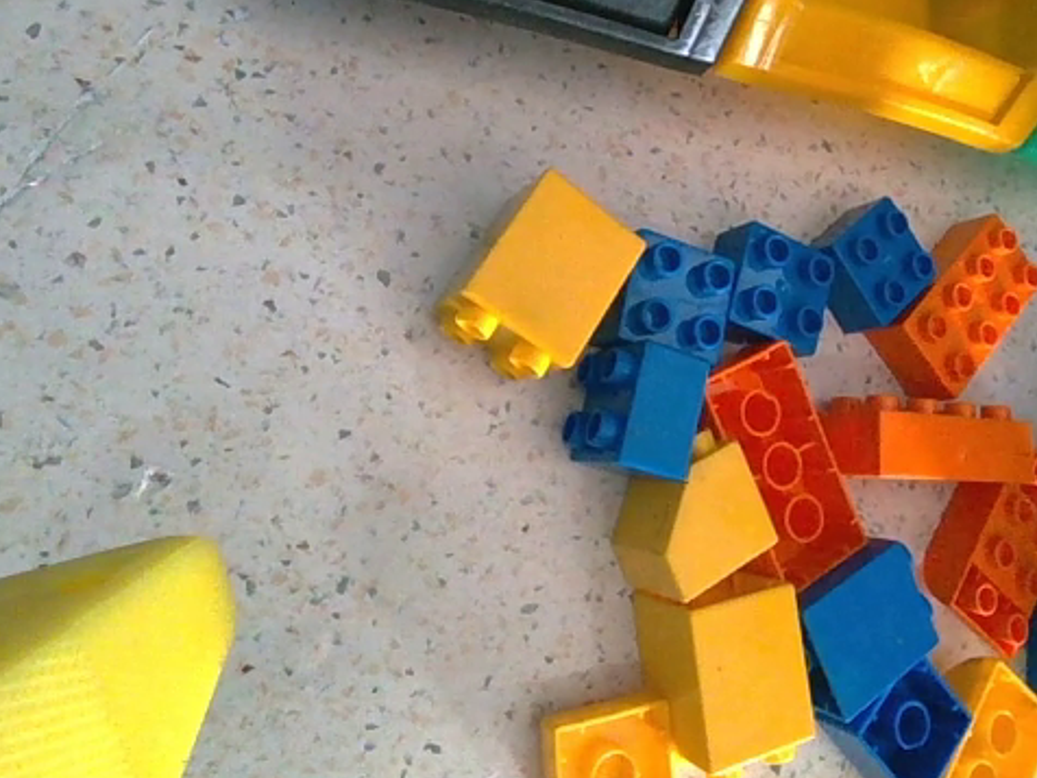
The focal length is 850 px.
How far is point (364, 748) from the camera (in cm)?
19.5
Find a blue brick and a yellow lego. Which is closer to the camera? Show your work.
Blue brick: pixel (783, 275), depth ~ 25.0 cm
Yellow lego: pixel (556, 264), depth ~ 20.4 cm
Compare the depths: 20.4 < 25.0
Closer to the camera: yellow lego
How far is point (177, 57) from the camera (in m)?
0.203
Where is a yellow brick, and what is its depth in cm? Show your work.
Position in the image: (720, 654)
Edge pixels: (655, 691), (805, 665)
Span in pixels = sqrt((805 - 655)**2 + (691 - 665)**2) = 152 px
Actual span ~ 3.9 cm
Depth = focal length * actual span / span in pixels = 850 * 3.9 / 152 = 21.8 cm
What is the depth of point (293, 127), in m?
0.213
